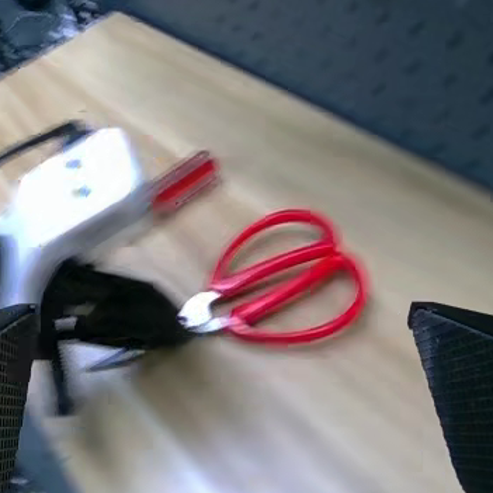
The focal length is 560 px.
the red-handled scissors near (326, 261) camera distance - 0.317m
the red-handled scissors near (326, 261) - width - 0.088m
